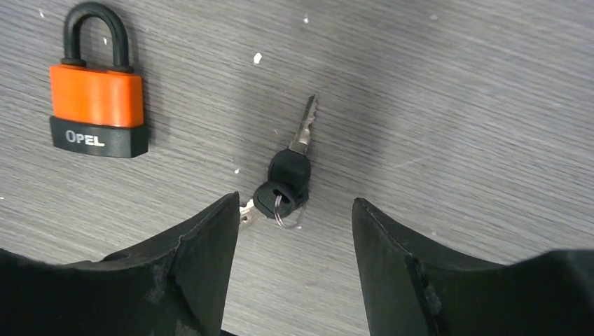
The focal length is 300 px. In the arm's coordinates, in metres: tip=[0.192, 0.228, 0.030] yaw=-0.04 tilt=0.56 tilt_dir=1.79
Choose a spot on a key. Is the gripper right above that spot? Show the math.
Key: at (288, 178)
Spot straight below the gripper: (295, 196)
Error right in the picture ≈ -0.004 m
Error up in the picture ≈ 0.008 m
Picture right, in the arm's axes = (cos(yaw), sin(yaw)) = (cos(-0.04), sin(-0.04)) = (0.999, -0.040)
Picture up, in the arm's axes = (-sin(yaw), cos(yaw)) = (0.040, 0.999)
Move = error right × picture right + error up × picture up = -0.004 × (0.999, -0.040) + 0.008 × (0.040, 0.999) = (-0.004, 0.008) m
Target = tip + move = (0.192, 0.228) + (-0.004, 0.008) = (0.188, 0.236) m
Length of the move = √((-0.004)² + 0.008²) = 0.009 m
Lined up (within 0.02 m)? 0.009 < 0.02, so yes
